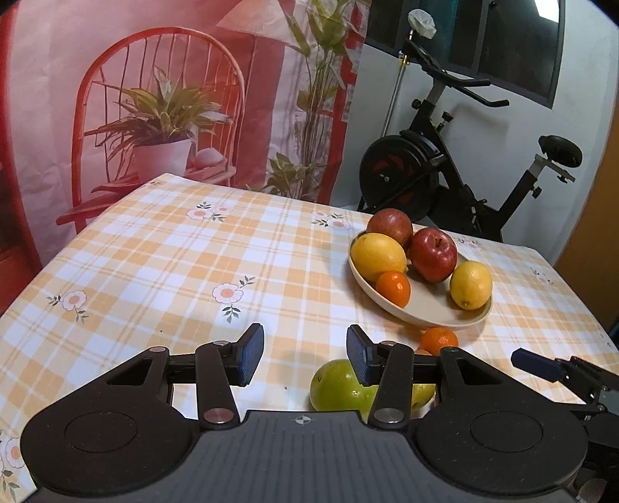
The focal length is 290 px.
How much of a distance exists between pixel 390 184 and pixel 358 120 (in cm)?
41.7

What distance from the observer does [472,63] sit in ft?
3.754

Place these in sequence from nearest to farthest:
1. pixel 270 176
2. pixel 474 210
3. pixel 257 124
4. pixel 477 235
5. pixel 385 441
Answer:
pixel 385 441, pixel 257 124, pixel 270 176, pixel 474 210, pixel 477 235

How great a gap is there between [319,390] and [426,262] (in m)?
0.215

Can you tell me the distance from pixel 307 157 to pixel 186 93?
1.627 feet

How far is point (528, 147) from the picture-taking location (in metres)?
1.001

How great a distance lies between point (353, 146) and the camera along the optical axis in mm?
1524

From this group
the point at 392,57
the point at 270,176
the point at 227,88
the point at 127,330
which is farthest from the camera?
the point at 392,57

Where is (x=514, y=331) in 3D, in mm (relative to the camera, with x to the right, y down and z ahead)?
(273, 88, 294)

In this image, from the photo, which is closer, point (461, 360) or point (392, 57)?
point (461, 360)

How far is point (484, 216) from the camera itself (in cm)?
106.2

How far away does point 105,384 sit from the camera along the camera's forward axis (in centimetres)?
6.3

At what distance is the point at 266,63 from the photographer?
1.947 ft

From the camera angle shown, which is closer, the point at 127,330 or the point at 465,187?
the point at 127,330

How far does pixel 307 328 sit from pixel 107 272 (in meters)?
0.227

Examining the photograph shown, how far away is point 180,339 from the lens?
224mm

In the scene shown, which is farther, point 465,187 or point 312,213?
point 465,187

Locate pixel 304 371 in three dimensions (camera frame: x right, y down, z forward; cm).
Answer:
(0.1, 8.8, 22.2)

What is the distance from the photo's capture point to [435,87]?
1055mm

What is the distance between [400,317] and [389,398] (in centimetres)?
21.5

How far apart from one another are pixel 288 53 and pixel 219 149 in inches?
12.86

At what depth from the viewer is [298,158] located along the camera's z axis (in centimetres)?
88.6

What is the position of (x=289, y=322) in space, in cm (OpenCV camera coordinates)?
(-1.3, 5.6, 26.4)
